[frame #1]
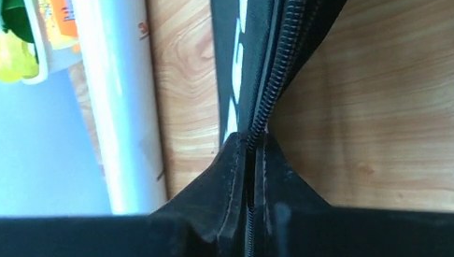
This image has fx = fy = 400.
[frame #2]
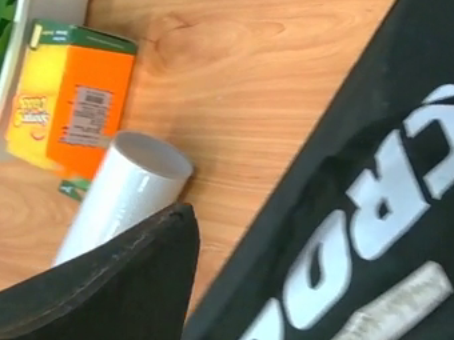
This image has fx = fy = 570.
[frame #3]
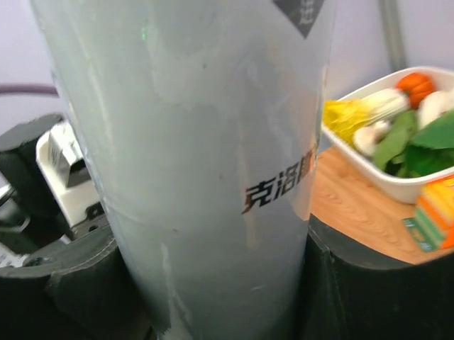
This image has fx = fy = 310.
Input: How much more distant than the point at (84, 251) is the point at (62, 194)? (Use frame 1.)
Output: About 0.798 m.
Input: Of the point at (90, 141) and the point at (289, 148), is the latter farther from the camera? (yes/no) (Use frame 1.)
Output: No.
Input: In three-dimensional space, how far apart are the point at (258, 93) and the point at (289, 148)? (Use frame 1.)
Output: About 0.150 m.
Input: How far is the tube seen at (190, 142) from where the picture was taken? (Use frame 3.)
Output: About 0.054 m.
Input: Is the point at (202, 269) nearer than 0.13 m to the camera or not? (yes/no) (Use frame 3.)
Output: Yes.
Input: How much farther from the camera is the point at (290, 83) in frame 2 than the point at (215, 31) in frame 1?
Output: 0.131 m.
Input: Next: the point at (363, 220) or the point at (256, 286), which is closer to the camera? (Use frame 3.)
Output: The point at (256, 286).
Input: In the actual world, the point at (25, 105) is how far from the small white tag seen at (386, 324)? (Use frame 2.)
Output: About 0.424 m.
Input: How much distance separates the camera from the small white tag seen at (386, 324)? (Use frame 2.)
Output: About 0.212 m.
